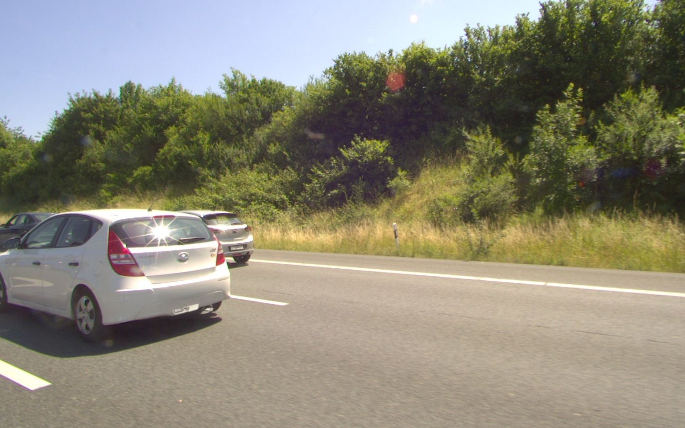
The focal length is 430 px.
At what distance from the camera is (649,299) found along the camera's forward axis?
6876mm

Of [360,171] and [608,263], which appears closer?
[608,263]

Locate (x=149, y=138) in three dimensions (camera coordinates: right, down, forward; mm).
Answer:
(-16414, -6197, 37422)

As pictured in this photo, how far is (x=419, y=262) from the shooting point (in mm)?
12144

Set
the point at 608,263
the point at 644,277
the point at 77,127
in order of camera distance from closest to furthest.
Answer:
the point at 644,277
the point at 608,263
the point at 77,127

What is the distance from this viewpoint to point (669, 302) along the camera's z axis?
6.68 m

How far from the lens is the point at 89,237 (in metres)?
5.80

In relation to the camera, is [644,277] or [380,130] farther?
[380,130]

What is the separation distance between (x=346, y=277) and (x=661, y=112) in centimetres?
1496

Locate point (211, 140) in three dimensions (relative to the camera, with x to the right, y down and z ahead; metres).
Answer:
(-9.76, -5.33, 32.62)

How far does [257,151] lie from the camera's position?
31.0 m

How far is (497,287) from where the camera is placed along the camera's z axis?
8.14 m

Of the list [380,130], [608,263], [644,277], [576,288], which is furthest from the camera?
[380,130]

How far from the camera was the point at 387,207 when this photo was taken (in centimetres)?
2049

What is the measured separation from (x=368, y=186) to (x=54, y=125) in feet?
124

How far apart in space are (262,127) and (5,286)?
27.2m

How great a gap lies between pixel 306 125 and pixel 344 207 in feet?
28.8

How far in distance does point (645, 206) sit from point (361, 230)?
1001 centimetres

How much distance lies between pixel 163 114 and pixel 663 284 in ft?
127

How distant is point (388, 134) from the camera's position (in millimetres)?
25265

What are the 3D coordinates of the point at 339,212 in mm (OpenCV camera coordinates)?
(-128, -65, 21460)

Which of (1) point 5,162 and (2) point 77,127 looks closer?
(2) point 77,127

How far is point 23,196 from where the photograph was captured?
143 ft
